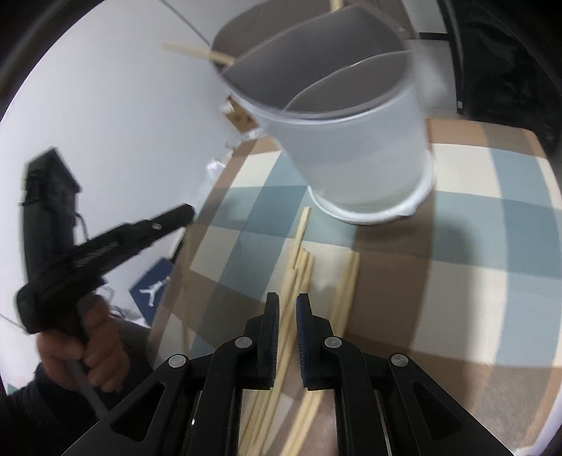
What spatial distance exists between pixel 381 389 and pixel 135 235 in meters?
0.158

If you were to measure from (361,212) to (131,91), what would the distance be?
1.080 meters

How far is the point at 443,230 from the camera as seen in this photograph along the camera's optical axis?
0.418 feet

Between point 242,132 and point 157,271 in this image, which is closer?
point 157,271

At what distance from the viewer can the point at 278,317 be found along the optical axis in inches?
3.96

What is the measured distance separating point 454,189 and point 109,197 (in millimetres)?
1055

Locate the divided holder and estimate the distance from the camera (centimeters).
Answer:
(355, 151), 9.1 centimeters

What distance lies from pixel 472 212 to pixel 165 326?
0.345m

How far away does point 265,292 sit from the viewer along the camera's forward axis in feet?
0.603

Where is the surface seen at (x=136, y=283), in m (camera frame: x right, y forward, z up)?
(-0.727, 0.845, -0.193)

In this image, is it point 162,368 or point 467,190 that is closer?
point 162,368

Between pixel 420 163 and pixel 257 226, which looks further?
pixel 257 226

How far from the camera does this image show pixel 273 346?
0.079 meters

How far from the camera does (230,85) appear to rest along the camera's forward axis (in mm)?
96

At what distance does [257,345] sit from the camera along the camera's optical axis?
0.258 feet

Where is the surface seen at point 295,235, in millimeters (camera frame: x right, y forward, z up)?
(7, 195, 7)

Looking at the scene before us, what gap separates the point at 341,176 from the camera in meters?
0.111

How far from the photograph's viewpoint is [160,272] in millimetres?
840
